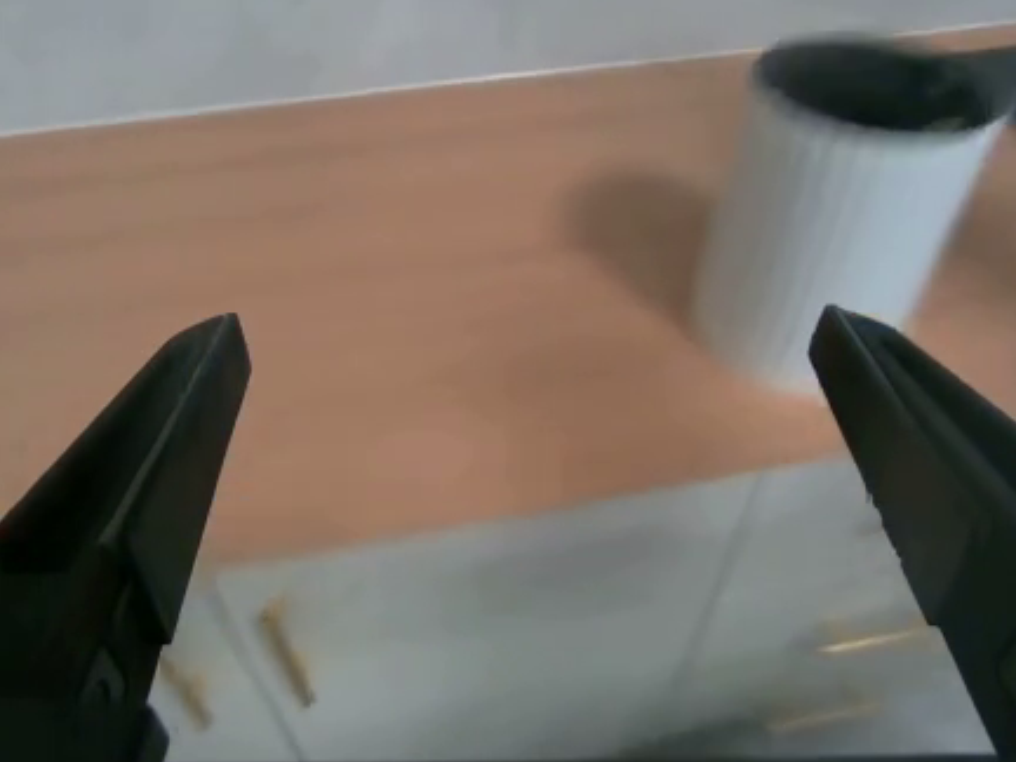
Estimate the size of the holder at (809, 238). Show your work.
True size: about 22.9 cm
Edge pixels: (746, 369), (902, 50)
Apparent size = sqrt((902 - 746)^2 + (369 - 50)^2) = 355 px
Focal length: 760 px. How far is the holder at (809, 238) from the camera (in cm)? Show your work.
Depth = focal length * true size / apparent size = 760 * 22.9 / 355 = 49.0 cm
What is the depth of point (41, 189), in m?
0.756
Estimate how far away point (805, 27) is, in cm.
95.1
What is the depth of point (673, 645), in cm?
78.9
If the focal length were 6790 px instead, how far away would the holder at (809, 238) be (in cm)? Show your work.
Depth = focal length * true size / apparent size = 6790 * 22.9 / 355 = 438.0 cm
